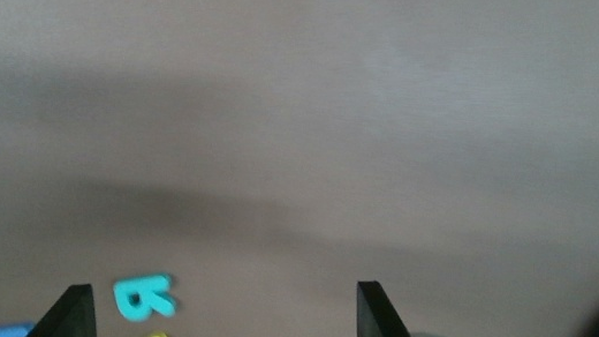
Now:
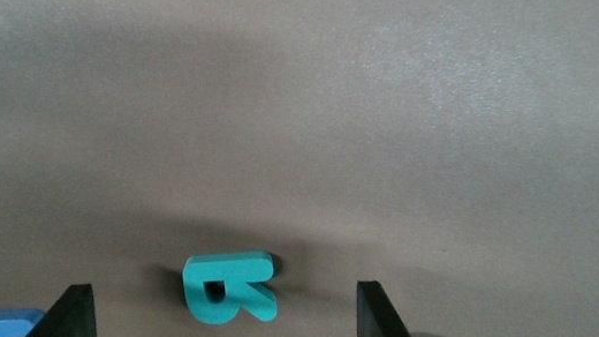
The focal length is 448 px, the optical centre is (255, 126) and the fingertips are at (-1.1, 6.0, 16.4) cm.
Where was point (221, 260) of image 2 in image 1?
[136, 280]
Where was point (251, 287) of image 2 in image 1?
[157, 296]
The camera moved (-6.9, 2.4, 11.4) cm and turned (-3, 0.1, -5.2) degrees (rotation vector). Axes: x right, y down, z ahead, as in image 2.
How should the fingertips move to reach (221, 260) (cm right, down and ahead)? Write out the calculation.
Match in image 1: (136, 280)
Lens distortion: small
With the camera's turn undone = (136, 280) rotated by (3, -0.1, 5.2) degrees = (125, 243)
Shift in x = 125 - 221 = -96 px
Pixels from centre = 125 - 255 = -130 px
Depth = (focal length * move right - pixels from centre * move ahead) / shift = (448 * (-6.9) - (-130) * 11.4) / (-96) = (-3091.2 - (-1482)) / (-96) = -1609.2 / (-96) = 16.8 cm
Right of the camera = (x - centre x) * depth / focal length = (221 - 255) * 16.8 / 448 = -1.3 cm
Down from the camera = (y - centre y) * depth / focal length = (260 - 126) * 16.8 / 448 = 5.0 cm
From the fingertips = (right, down, depth) - fingertips = (-1.3, 5.0, 16.8) - (-1.1, 6.0, 16.4) = (-0.2, -1.0, 0.4) cm
Would closing now pinch that exact spot? maybe
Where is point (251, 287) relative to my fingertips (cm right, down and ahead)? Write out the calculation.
Match in image 1: (157, 296)
Lens distortion: small
With the camera's turn undone = (157, 296) rotated by (3, -0.1, 5.2) degrees = (144, 260)
Shift in x = 144 - 251 = -107 px
Pixels from centre = 144 - 255 = -111 px
Depth = (focal length * move right - pixels from centre * move ahead) / shift = (448 * (-6.9) - (-111) * 11.4) / (-107) = (-3091.2 - (-1265.4)) / (-107) = -1825.8 / (-107) = 17.1 cm
Right of the camera = (x - centre x) * depth / focal length = (251 - 255) * 17.1 / 448 = -0.2 cm
Down from the camera = (y - centre y) * depth / focal length = (287 - 126) * 17.1 / 448 = 6.1 cm
From the fingertips = (right, down, depth) - fingertips = (-0.2, 6.1, 17.1) - (-1.1, 6.0, 16.4) = (0.9, 0.1, 0.7) cm
Would closing now pinch that exact spot? maybe
